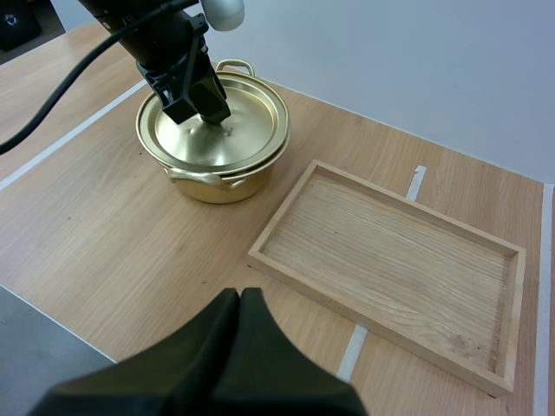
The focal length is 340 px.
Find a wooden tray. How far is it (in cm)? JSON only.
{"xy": [432, 283], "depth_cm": 35.0}
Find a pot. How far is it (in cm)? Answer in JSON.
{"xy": [220, 164], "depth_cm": 34.8}
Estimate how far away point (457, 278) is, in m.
0.355
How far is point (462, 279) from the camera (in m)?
0.355
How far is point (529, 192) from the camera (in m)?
0.446
